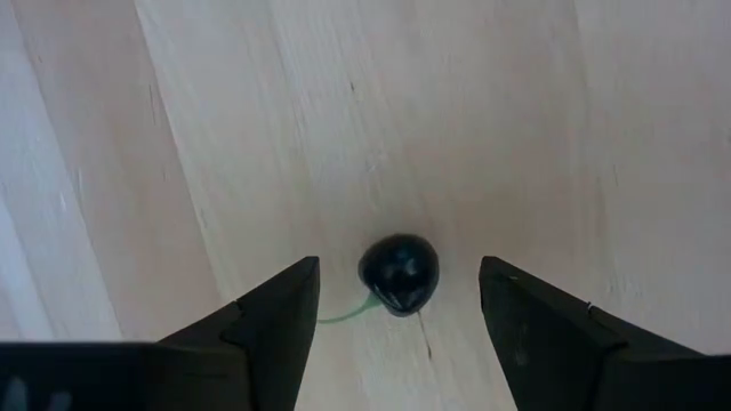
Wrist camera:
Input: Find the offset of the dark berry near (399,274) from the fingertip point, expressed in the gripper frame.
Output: left: 0.1 cm, down: 0.0 cm and forward: 0.0 cm
